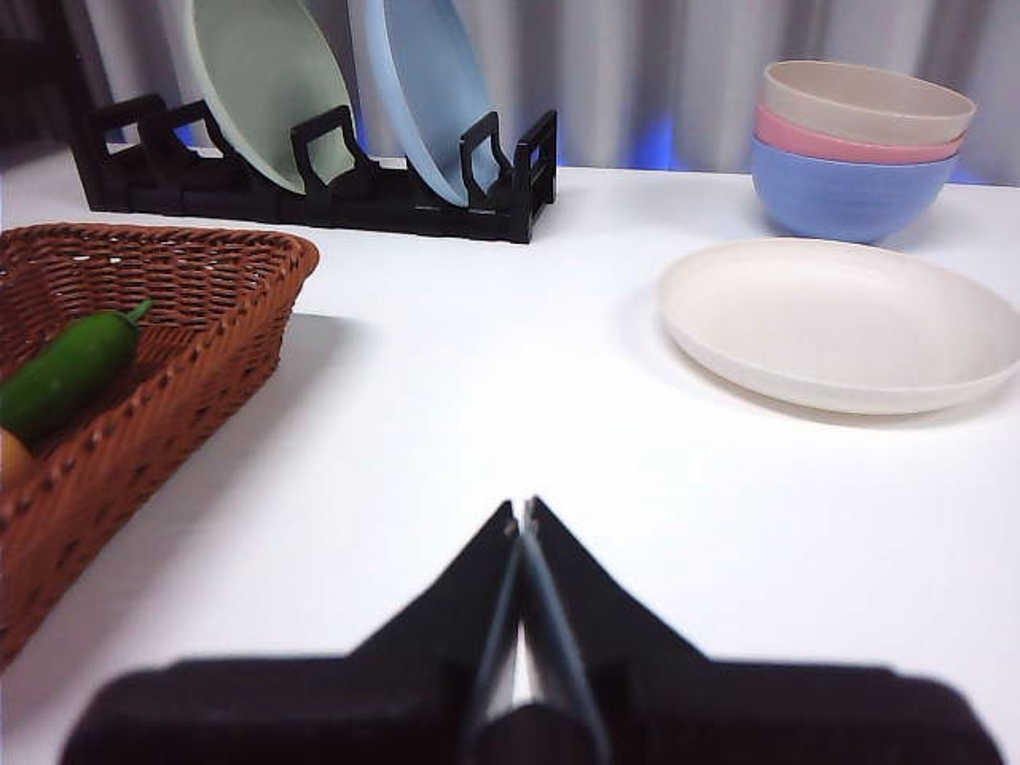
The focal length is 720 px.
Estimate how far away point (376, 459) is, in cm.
34.4
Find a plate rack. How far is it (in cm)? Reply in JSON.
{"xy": [321, 182], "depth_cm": 60.6}
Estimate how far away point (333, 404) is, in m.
0.386
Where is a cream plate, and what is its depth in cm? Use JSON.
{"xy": [837, 319], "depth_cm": 45.3}
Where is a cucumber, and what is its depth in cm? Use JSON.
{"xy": [72, 372], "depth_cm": 33.3}
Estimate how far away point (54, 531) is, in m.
0.250
